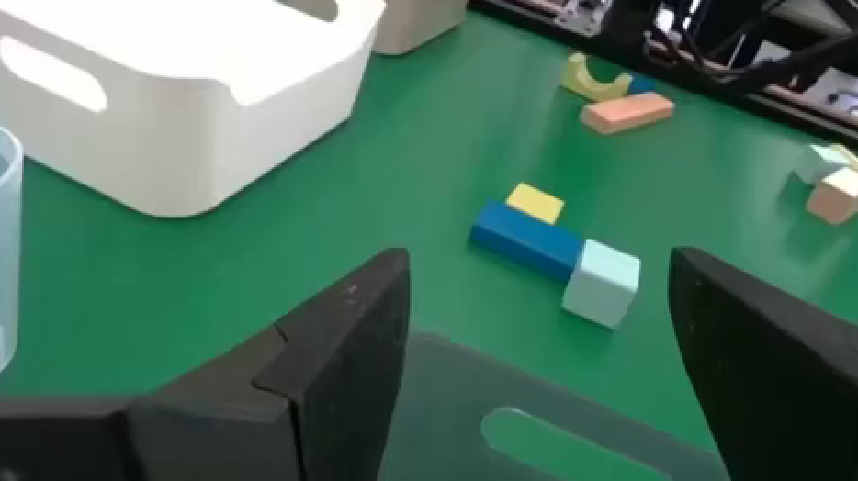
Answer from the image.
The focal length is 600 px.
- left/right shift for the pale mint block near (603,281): right: 5 cm
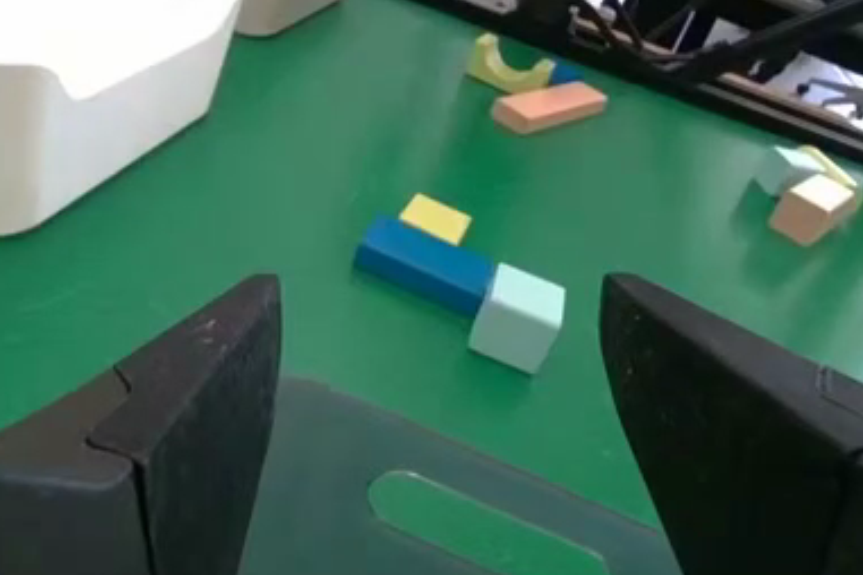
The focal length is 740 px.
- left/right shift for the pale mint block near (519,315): right: 5 cm
